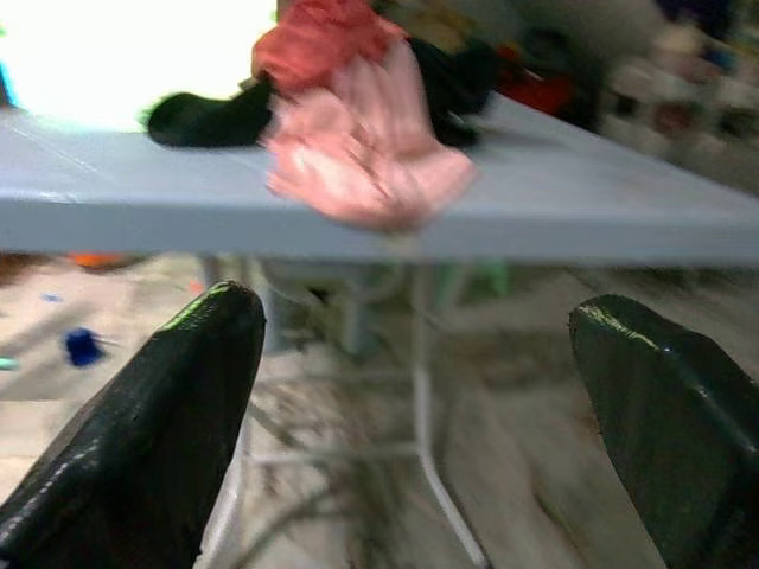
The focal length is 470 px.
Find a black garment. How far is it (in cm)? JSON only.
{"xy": [185, 119], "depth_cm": 40.8}
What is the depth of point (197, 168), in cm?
34.3
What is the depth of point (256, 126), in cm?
41.4
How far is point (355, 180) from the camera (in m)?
0.318
